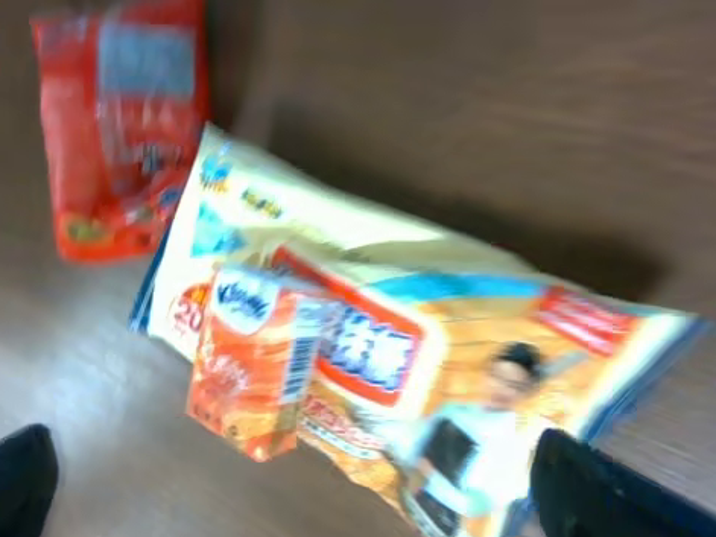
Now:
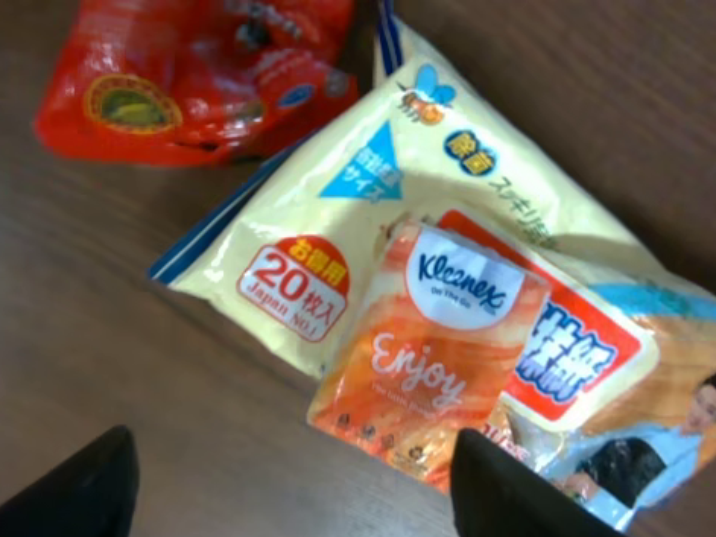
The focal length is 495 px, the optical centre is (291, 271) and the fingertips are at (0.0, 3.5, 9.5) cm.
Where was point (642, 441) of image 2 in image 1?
[449, 420]
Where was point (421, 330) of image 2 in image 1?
[226, 339]
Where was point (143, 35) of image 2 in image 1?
[72, 191]
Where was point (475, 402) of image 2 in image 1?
[257, 388]
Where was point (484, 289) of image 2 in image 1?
[262, 302]
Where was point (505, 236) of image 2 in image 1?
[306, 258]
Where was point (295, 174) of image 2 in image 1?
[172, 246]
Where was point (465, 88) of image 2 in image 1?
[248, 158]
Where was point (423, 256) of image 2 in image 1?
[220, 286]
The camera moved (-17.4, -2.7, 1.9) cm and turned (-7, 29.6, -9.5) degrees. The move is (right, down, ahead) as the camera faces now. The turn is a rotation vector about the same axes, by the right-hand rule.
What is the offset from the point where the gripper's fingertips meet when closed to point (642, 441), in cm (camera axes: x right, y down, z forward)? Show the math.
In image 1: (449, 420)
Lens distortion: small
Corrected for the turn = (449, 420) rotated by (7, -29.6, 9.5) degrees = (166, 355)
Parallax in x = 166 - 642 = -476 px
Pixels from centre = 166 - 291 = -125 px
Depth = (focal length · move right - pixels from centre · move ahead) / parallax = (495 · (-17.4) - (-125) · 1.9) / (-476) = (-8613 - (-237.5)) / (-476) = -8375.5 / (-476) = 17.6 cm
Right of the camera = (x - centre x) · depth / focal length = (642 - 291) · 17.6 / 495 = 12.5 cm
Down from the camera = (y - centre y) · depth / focal length = (441 - 271) · 17.6 / 495 = 6.0 cm
From the fingertips = (right, down, depth) - fingertips = (12.5, 6.0, 17.6) - (0.0, 3.5, 9.5) = (12.5, 2.5, 8.1) cm
Would closing now pinch that exact spot? no
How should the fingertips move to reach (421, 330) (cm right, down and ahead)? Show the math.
In image 1: (226, 339)
Lens distortion: small
Corrected for the turn = (226, 339) rotated by (7, -29.6, 9.5) degrees = (-89, 247)
Parallax in x = -89 - 421 = -510 px
Pixels from centre = -89 - 291 = -380 px
Depth = (focal length · move right - pixels from centre · move ahead) / parallax = (495 · (-17.4) - (-380) · 1.9) / (-510) = (-8613 - (-722)) / (-510) = -7891 / (-510) = 15.5 cm
Right of the camera = (x - centre x) · depth / focal length = (421 - 291) · 15.5 / 495 = 4.1 cm
Down from the camera = (y - centre y) · depth / focal length = (330 - 271) · 15.5 / 495 = 1.8 cm
From the fingertips = (right, down, depth) - fingertips = (4.1, 1.8, 15.5) - (0.0, 3.5, 9.5) = (4.1, -1.7, 6.0) cm
Would closing now pinch that exact spot? no
